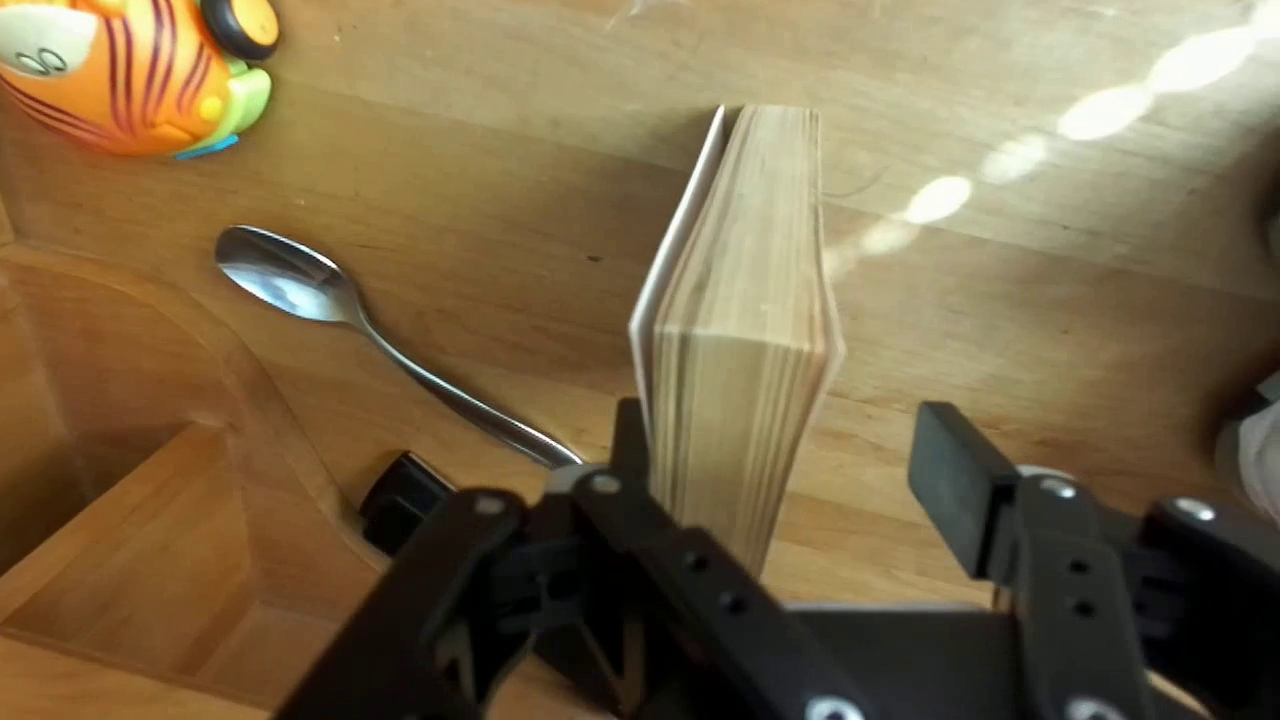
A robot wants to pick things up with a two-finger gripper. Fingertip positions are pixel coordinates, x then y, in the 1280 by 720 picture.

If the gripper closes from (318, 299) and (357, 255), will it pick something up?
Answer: No

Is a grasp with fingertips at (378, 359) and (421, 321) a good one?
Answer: Yes

